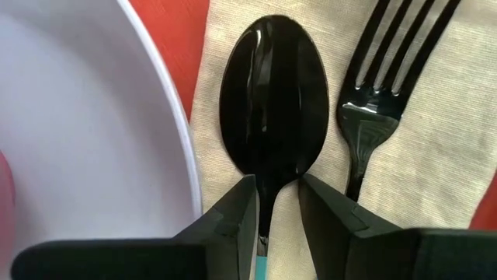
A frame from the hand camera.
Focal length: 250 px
### Does the fork lie closer than 0.12 meters to the tips of the claw?
yes

### Is the beige napkin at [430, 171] positioned to the left or right of the gripper in this frame?
right

### Before grasping the spoon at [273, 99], what lateral and vertical alignment move is needed? (Unit: metres) No need to be exact. Count right and down as positive.
0.00, -0.04

